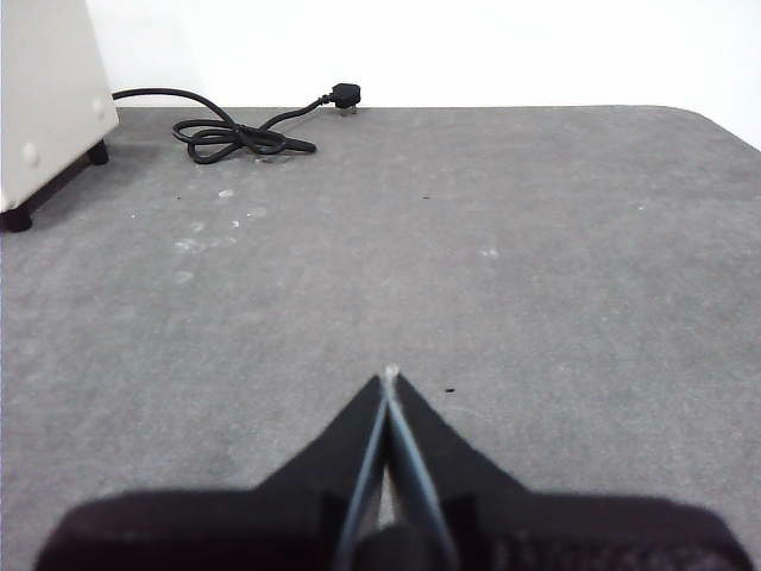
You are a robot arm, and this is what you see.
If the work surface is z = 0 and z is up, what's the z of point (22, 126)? 7.6 cm
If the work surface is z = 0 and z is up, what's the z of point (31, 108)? 8.5 cm
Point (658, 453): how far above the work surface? 0.0 cm
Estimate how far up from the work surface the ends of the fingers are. 11.4 cm
